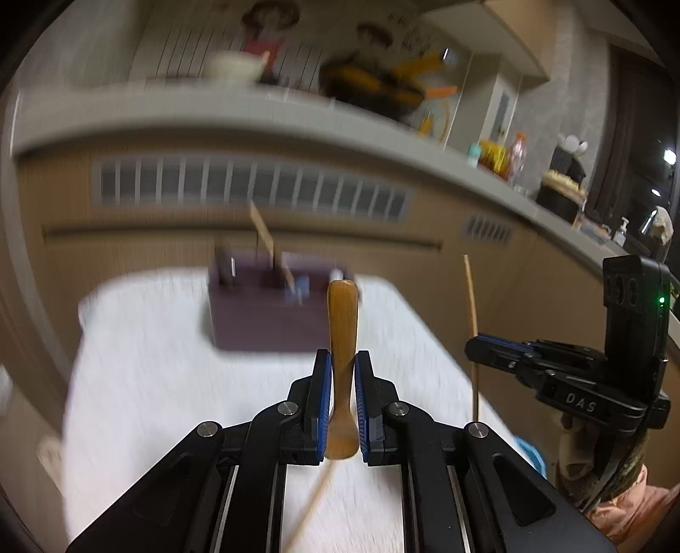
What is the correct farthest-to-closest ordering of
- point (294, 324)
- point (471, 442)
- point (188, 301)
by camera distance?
1. point (188, 301)
2. point (294, 324)
3. point (471, 442)

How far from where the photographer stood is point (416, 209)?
52.5 centimetres

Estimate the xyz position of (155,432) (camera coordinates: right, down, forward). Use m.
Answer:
(-0.199, 0.155, 0.196)

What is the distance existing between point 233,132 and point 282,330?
292mm

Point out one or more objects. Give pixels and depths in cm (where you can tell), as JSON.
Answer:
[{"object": "chopstick", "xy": [472, 306]}, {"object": "purple utensil holder", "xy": [267, 314], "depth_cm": 29.7}, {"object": "wooden spoon", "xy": [342, 340], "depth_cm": 11.4}]

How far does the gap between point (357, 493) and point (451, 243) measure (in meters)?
0.599

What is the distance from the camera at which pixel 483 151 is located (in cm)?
81.2

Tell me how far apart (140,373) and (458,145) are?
4.354 feet

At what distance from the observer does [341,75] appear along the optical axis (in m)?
0.473

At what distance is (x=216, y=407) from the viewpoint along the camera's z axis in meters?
0.254

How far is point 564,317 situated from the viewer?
613 millimetres

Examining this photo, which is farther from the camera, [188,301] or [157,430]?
[188,301]

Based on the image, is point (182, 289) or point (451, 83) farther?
point (451, 83)

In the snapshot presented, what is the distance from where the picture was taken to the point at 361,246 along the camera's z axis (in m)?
0.528

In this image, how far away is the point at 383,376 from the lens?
1.203 feet

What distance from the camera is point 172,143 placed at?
27.8 centimetres

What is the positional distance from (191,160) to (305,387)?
0.374m

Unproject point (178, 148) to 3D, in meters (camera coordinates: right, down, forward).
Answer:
(-0.237, -0.203, 0.288)
